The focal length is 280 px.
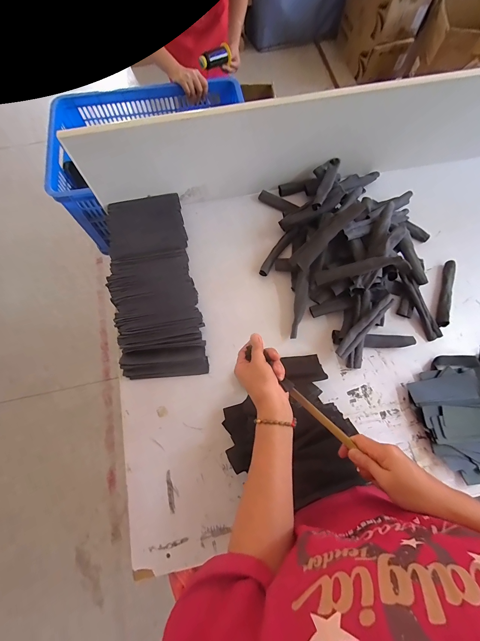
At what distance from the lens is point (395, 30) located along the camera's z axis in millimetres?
1799

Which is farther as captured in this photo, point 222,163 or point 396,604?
point 222,163

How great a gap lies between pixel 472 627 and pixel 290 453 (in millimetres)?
237

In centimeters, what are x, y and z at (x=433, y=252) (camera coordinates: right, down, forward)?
(55.5, -19.5, 79.4)

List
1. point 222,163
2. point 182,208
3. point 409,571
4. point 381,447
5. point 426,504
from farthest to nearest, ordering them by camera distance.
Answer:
1. point 182,208
2. point 222,163
3. point 381,447
4. point 426,504
5. point 409,571

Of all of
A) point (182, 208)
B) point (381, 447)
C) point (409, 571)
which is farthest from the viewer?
point (182, 208)

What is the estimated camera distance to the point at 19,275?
1.735 meters

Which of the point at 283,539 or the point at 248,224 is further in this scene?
the point at 248,224

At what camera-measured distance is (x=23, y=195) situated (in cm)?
190.6

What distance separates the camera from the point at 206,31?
1208mm

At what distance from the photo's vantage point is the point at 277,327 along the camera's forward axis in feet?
2.312

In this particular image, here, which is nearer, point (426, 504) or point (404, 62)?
point (426, 504)

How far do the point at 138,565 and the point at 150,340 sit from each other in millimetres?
447

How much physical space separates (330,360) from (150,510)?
516 millimetres

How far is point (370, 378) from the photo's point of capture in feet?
2.186

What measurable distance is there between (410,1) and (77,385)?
9.770 ft

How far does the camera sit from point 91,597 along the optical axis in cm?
114.7

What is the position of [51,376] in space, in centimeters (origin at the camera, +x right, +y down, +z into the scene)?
(-102.2, 30.6, 149.7)

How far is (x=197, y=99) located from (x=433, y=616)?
49.11 inches

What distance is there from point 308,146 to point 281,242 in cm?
25.7

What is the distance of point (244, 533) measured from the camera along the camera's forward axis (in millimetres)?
338

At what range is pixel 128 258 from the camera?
27.92 inches

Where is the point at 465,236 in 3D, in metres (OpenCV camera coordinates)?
(0.637, -0.238, 0.779)
